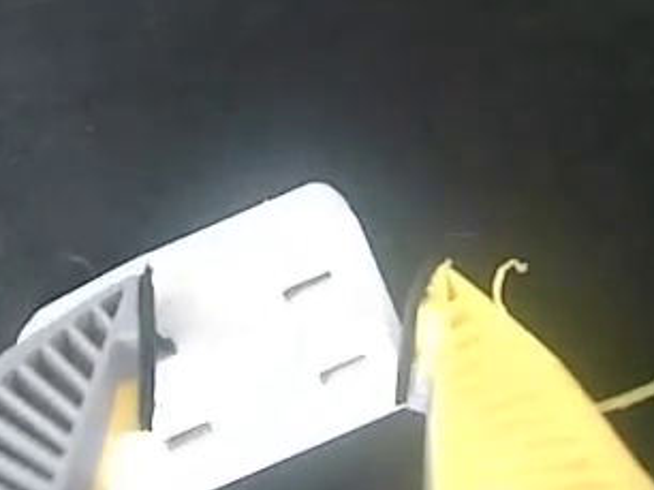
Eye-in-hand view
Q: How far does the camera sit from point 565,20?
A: About 138 millimetres from the camera.
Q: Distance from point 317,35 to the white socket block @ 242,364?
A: It comes to 47 millimetres.
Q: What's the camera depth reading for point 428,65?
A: About 137 millimetres.
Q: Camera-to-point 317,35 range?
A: Close to 135 millimetres.
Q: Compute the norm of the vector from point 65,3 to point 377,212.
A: Around 53 millimetres.
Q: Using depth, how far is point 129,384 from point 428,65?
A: My estimate is 62 millimetres.
